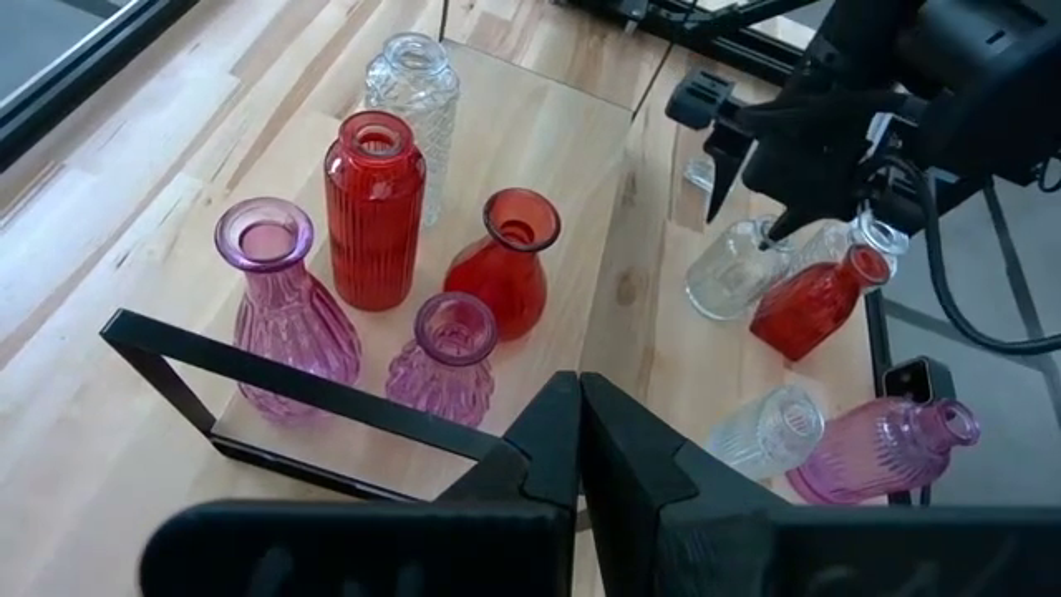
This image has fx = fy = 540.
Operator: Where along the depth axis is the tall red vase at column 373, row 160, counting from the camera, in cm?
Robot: Roughly 25.4 cm.
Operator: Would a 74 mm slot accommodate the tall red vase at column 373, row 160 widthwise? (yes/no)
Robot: Yes
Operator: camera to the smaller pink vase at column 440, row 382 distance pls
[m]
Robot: The depth is 0.254 m.
